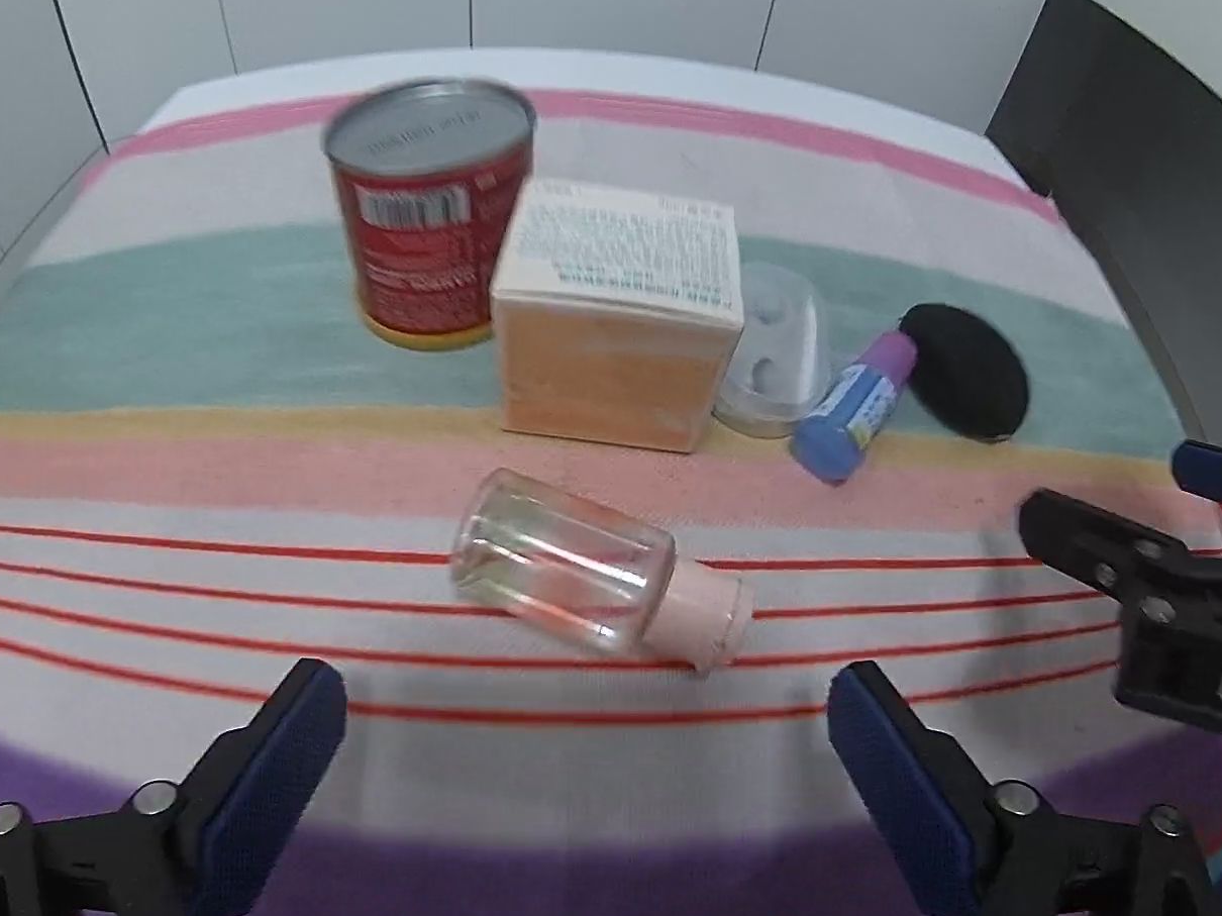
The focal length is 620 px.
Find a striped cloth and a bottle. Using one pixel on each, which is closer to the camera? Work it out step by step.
Striped cloth: at (187, 460), depth ≈ 14.9 cm
Bottle: at (581, 576), depth ≈ 12.3 cm
Compare the depths: 12.3 < 14.9
Answer: bottle
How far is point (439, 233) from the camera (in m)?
0.14
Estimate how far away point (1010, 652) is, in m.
0.14
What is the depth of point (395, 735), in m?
0.12
